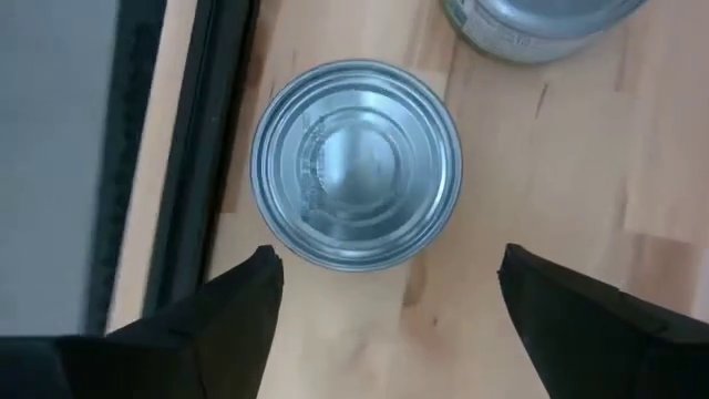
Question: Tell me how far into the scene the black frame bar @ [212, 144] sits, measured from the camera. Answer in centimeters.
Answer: The black frame bar @ [212, 144] has a depth from the camera of 16.4cm.

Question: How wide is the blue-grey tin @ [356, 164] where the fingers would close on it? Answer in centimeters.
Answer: Measured across, the blue-grey tin @ [356, 164] comes to 8.3cm.

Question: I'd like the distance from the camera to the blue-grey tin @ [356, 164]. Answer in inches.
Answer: From where the picture was taken, the blue-grey tin @ [356, 164] is about 5.6in away.

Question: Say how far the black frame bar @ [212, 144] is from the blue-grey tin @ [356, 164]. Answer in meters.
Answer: Measured in 3D, the distance from the black frame bar @ [212, 144] to the blue-grey tin @ [356, 164] is 0.071m.

